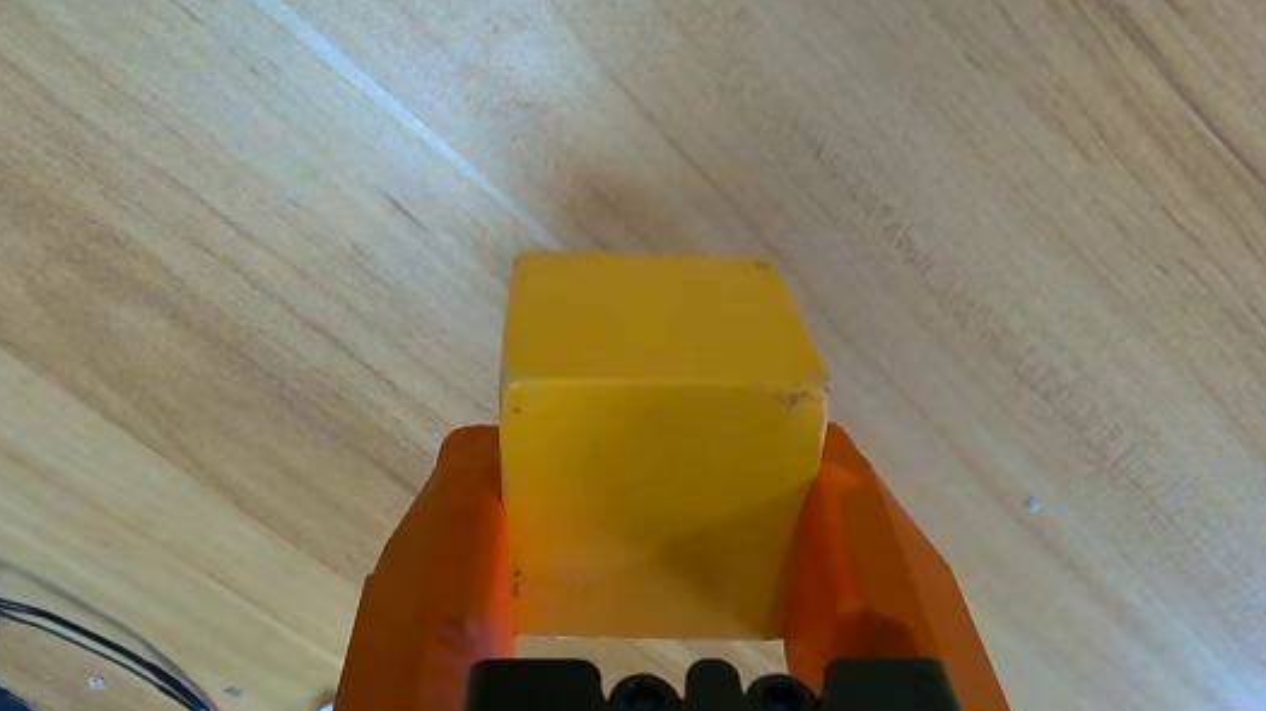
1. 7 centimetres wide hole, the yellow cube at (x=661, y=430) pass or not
yes
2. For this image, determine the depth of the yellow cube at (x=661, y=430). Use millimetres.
118 millimetres
